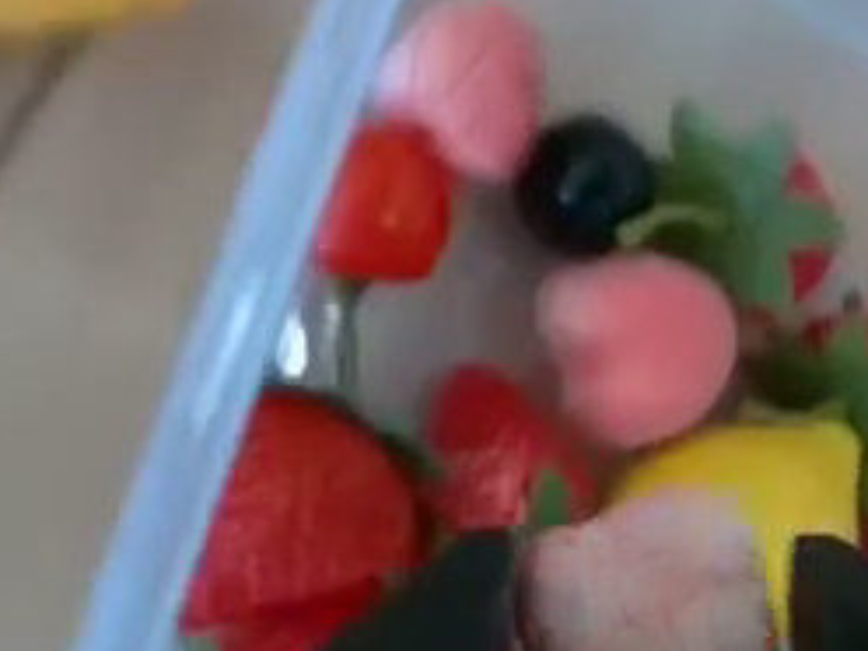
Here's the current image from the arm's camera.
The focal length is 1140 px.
Which half of a non-mirrored copy of this photo contains the pink fruit at (631, 313), left or right?
(a) right
(b) left
a
If the image were cropped to keep only x >= width / 2, would the pink fruit at (631, 313) be cut out?
(a) no
(b) yes
a
